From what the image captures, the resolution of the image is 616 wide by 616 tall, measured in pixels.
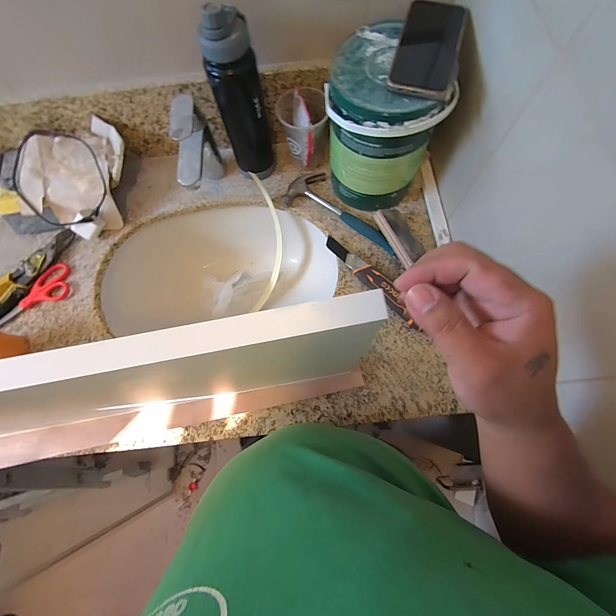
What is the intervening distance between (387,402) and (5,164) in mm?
834

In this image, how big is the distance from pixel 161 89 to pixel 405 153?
437 mm

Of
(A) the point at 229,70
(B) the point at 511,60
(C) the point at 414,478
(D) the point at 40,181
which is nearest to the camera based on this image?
(C) the point at 414,478

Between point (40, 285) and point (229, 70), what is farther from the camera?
point (40, 285)

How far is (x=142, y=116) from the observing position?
1.883 ft

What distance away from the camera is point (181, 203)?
628 mm

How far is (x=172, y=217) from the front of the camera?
65.7 centimetres

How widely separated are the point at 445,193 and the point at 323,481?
0.525 m

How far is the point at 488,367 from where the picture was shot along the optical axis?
0.167 metres

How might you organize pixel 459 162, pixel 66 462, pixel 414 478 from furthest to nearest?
pixel 66 462
pixel 459 162
pixel 414 478

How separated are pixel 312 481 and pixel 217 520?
0.304ft

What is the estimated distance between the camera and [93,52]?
0.556m

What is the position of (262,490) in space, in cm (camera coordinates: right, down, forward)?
(-4.2, 16.8, 28.0)

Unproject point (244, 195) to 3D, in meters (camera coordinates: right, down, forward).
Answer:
(-0.132, -0.234, 0.631)

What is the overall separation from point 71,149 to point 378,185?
58.0cm

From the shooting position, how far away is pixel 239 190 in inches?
24.98

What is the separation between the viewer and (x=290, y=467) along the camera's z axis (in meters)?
0.294

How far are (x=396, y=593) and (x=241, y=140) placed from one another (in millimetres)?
630

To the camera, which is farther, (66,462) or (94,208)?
(66,462)

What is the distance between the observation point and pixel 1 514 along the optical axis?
1224 millimetres

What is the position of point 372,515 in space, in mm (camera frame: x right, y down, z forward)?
(46, 150, 220)

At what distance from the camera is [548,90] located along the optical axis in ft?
1.029

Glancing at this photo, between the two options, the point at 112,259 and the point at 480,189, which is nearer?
the point at 480,189
